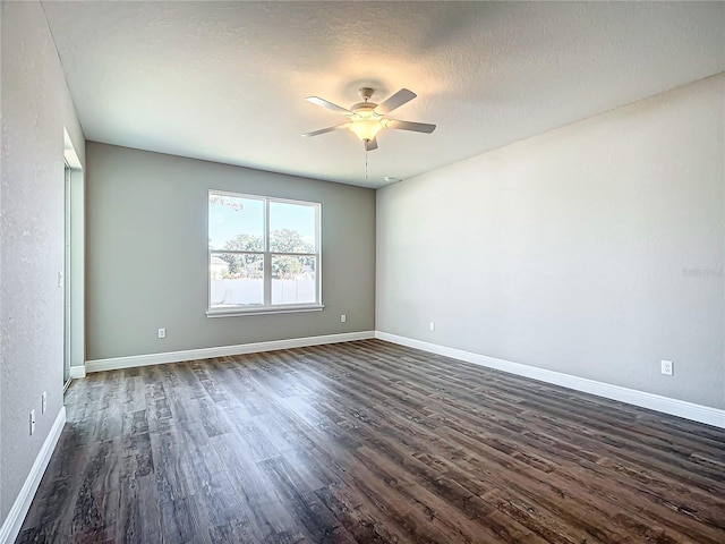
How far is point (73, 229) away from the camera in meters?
4.23

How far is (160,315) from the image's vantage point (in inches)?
195

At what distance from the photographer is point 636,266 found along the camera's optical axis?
3.43 m

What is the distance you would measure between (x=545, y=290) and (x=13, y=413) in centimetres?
437

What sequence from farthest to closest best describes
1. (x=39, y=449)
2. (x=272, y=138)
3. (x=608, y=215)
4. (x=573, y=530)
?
1. (x=272, y=138)
2. (x=608, y=215)
3. (x=39, y=449)
4. (x=573, y=530)

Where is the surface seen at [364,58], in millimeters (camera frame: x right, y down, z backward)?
(12, -1514, -2715)

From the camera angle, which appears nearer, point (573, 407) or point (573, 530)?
point (573, 530)

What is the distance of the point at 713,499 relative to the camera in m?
2.00

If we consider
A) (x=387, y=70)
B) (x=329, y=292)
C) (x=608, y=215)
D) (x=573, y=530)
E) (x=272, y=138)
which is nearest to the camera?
(x=573, y=530)

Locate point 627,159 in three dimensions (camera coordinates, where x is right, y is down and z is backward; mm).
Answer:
(2411, -1028, -3490)

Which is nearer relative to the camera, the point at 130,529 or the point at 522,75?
the point at 130,529

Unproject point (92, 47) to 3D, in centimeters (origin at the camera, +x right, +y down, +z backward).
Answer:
(-183, -152, -260)

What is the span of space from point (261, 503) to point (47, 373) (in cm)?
165

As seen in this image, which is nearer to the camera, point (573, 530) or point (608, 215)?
point (573, 530)

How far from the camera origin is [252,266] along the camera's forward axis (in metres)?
5.70

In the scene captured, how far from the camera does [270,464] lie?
2369 millimetres

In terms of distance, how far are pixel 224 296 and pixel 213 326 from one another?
45cm

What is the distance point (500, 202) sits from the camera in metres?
4.69

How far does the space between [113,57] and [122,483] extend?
2.80m

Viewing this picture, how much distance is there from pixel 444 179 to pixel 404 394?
3.16m

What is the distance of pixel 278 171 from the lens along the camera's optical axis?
5766 millimetres

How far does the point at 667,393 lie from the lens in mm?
3215

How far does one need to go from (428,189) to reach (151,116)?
3667mm
